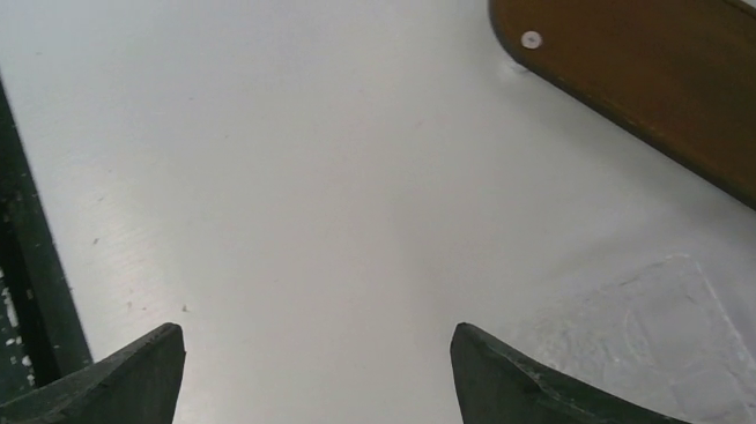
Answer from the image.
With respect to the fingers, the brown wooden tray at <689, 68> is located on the right.
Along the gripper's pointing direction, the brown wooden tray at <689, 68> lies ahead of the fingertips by 199 millimetres.
